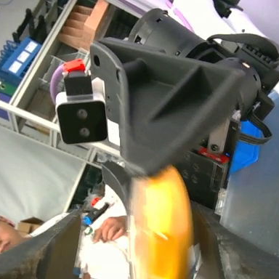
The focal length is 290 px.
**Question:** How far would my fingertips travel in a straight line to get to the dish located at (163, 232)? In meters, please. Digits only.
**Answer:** 0.051

